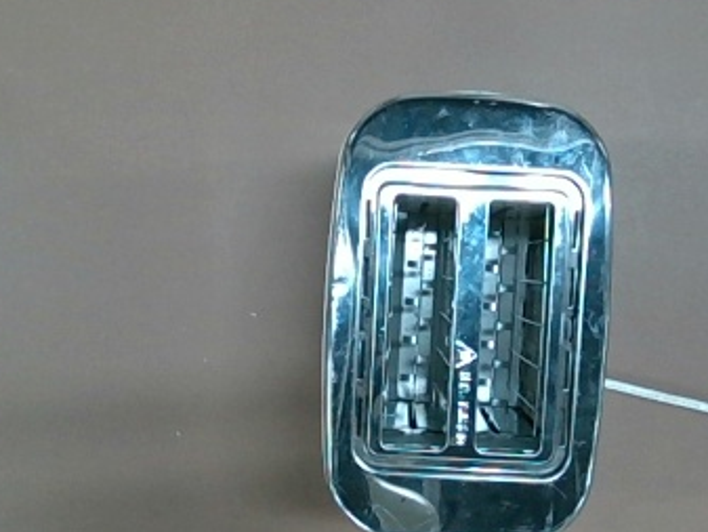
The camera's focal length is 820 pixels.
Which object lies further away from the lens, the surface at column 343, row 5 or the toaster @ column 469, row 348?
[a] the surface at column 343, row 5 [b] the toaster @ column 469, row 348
a
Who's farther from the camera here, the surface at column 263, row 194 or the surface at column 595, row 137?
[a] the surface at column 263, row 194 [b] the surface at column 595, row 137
a
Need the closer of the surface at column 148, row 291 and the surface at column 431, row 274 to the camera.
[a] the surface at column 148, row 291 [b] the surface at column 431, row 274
b
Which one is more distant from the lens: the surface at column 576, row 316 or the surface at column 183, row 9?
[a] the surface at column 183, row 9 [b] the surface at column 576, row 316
a
